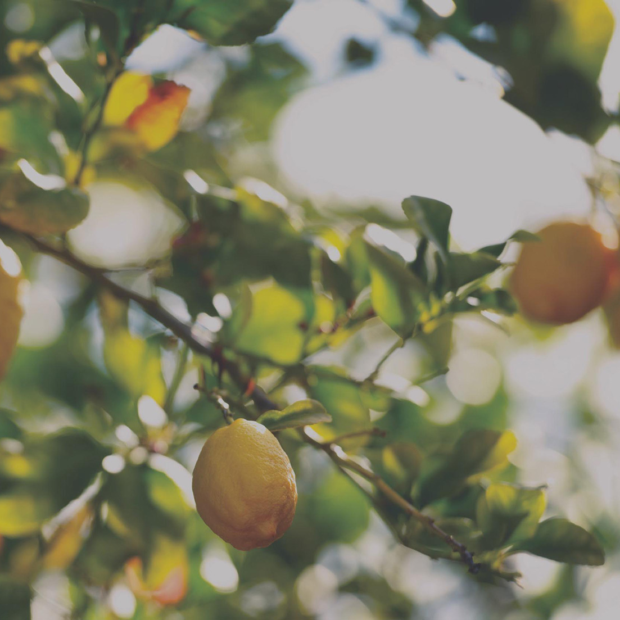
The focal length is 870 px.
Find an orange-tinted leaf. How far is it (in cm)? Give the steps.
Location: (159, 114)
Opposite edges: (140, 143), (178, 84)
Size in pixels = sqrt((178 - 140)^2 + (143 - 84)^2) = 70 px
Physical size: about 4.0 cm
Depth = focal length * physical size / size in pixels = 870 * 4.0 / 70 = 49.7 cm
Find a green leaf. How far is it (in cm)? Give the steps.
Location: (466, 462)
Opposite edges: (419, 496), (511, 432)
Size in pixels = sqrt((511 - 419)^2 + (496 - 432)^2) = 112 px
Physical size: about 5.5 cm
Depth = focal length * physical size / size in pixels = 870 * 5.5 / 112 = 42.7 cm
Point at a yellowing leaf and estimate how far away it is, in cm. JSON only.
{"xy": [13, 113], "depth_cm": 48.2}
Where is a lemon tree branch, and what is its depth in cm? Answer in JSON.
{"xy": [172, 327], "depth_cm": 47.2}
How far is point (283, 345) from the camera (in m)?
0.487
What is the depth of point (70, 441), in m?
0.488
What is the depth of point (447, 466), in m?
0.428
